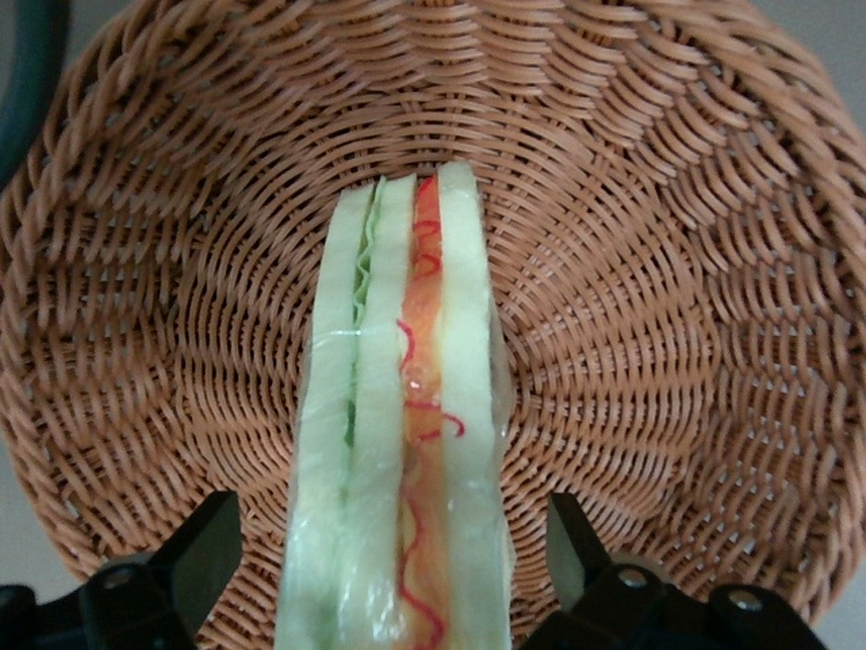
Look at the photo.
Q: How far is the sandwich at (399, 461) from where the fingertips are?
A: ~1.9 inches.
